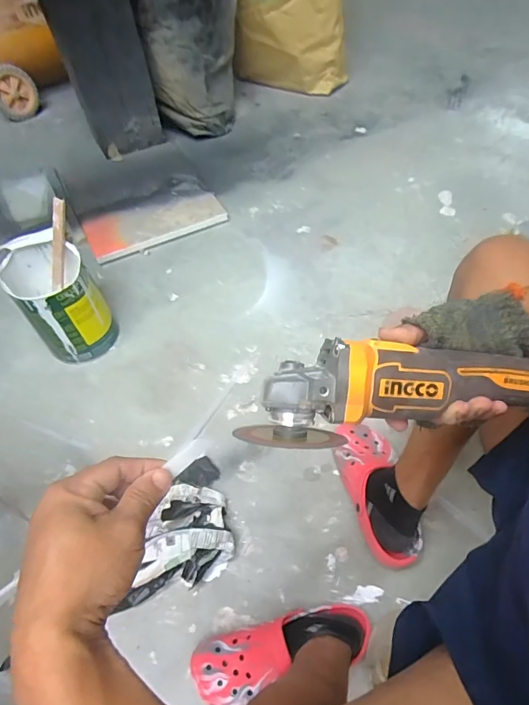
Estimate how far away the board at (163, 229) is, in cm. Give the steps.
Opposite edges: (88, 243), (220, 201)
True span ≈ 39.6 cm
Span in the image = √((220 − 88)² + (243 − 201)²) = 139 px
Focal length ≈ 420 px
Depth = focal length × true span ÷ span in the image = 420 × 39.6 ÷ 139 = 119.7 cm
